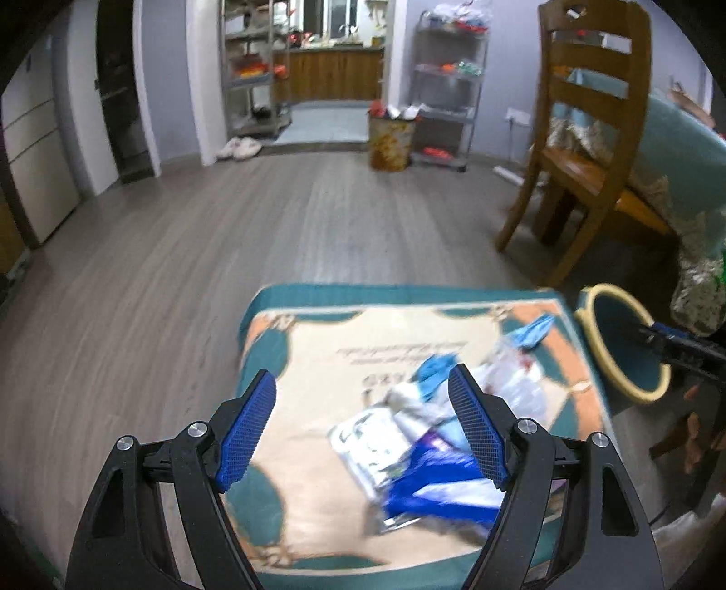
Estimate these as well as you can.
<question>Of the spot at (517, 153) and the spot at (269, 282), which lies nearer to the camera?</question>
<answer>Going with the spot at (269, 282).</answer>
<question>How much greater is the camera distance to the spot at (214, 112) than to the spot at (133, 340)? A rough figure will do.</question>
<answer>The spot at (214, 112) sits 73 cm further back.</answer>
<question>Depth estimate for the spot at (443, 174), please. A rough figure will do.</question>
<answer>Estimated at 134 cm.</answer>
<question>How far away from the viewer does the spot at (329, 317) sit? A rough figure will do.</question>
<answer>It's about 38 cm away.</answer>
